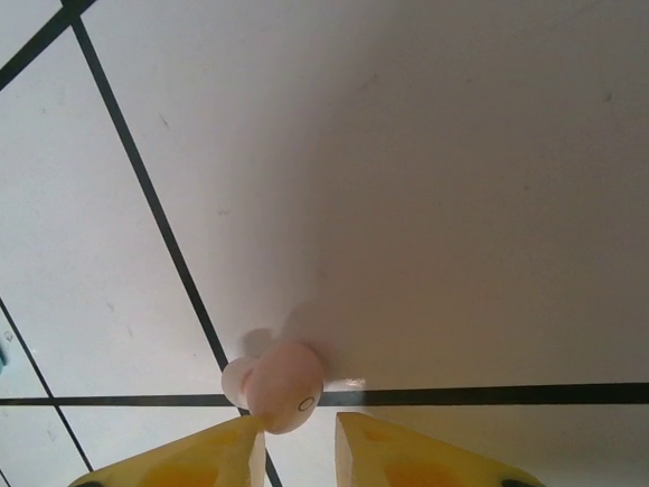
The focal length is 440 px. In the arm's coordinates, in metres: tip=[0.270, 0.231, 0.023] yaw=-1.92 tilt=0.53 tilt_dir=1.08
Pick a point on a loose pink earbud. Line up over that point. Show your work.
Loose pink earbud: pixel (282, 386)
Going straight down, the gripper lands at: (308, 426)
Gap right in the picture ≈ -0.005 m
Gap up in the picture ≈ 0.009 m
Picture right, in the arm's axes = (cos(yaw), sin(yaw)) = (cos(-1.92), sin(-1.92)) = (-0.342, -0.940)
Picture up, in the arm's axes = (-sin(yaw), cos(yaw)) = (0.940, -0.342)
Move = gap right × picture right + gap up × picture up = -0.005 × (-0.342, -0.940) + 0.009 × (0.940, -0.342) = (0.010, 0.002) m
Goal = tip + move = (0.270, 0.231) + (0.010, 0.002) = (0.280, 0.233) m
Distance to move = √(0.010² + 0.002²) = 0.010 m
Lined up to begin with (within 0.02 m)? 0.010 < 0.02, so yes
